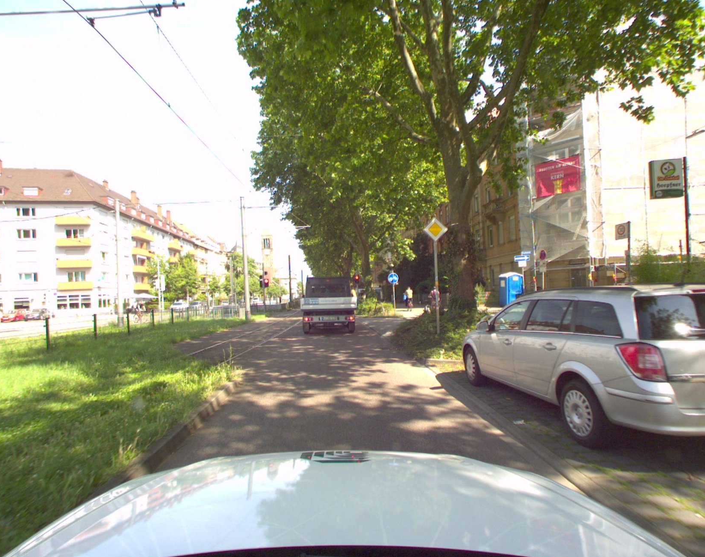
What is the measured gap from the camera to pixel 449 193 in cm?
1176

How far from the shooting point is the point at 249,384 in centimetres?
701

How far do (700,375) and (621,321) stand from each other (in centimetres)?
64

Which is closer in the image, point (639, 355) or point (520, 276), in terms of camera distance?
point (639, 355)

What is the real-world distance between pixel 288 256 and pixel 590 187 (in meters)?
38.0

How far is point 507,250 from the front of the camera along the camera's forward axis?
35831mm

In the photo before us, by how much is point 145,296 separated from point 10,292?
53.7 ft

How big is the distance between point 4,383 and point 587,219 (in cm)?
2841

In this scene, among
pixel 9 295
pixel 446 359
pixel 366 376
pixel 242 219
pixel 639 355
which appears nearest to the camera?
pixel 639 355

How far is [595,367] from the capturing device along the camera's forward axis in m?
3.81

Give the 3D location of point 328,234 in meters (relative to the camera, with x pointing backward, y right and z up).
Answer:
(-35.82, -2.17, 3.76)

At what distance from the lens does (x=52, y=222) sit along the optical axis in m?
53.3

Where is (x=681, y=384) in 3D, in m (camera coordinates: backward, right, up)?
(-3.38, 2.55, -0.82)

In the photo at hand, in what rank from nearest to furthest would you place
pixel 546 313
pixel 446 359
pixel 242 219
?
pixel 546 313 < pixel 446 359 < pixel 242 219

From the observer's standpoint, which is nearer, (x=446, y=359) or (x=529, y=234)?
(x=446, y=359)

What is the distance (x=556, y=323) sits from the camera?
14.9 feet

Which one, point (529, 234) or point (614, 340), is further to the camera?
point (529, 234)

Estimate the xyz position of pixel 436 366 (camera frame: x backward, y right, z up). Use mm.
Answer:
(-8292, 1631, -1728)

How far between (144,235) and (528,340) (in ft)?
244

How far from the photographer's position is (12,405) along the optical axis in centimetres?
558

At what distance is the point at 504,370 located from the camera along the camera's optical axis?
554cm

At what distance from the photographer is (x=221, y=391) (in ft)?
19.6

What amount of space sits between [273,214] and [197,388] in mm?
20385
